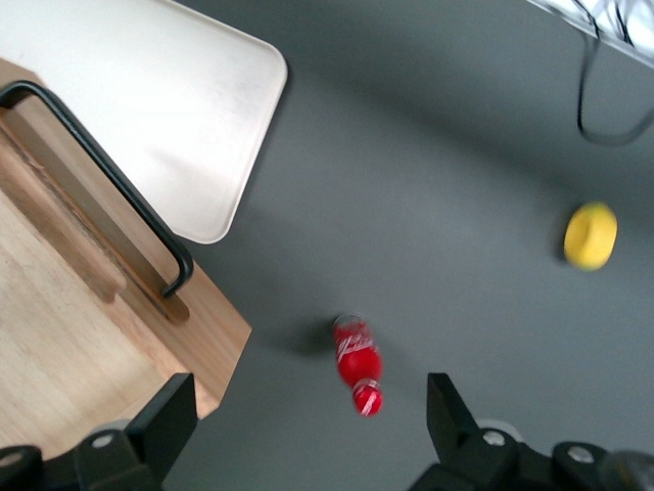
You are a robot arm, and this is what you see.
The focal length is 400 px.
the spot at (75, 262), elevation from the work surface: 13.9 inches
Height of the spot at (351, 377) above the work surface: 5.5 inches
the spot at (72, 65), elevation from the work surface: 0.0 inches
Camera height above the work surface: 21.3 inches
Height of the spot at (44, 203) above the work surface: 13.7 inches
